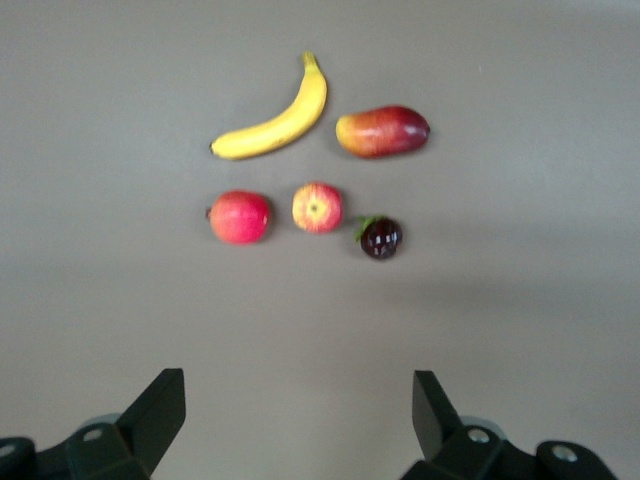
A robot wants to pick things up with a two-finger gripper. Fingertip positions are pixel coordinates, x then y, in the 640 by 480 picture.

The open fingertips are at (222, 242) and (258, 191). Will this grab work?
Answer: Yes

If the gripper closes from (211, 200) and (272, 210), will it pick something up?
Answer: Yes

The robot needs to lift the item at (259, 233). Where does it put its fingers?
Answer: [[230, 185], [250, 248]]

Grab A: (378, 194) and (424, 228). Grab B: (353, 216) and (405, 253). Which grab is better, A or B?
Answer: B

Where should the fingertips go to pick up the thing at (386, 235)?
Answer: [[352, 250], [404, 221]]

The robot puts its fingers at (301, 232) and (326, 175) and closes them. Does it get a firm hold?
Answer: Yes

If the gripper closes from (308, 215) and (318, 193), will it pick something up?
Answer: No

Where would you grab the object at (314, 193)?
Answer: [[289, 206], [349, 207]]

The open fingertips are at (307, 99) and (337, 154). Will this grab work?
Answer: No

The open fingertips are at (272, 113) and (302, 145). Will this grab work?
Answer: Yes

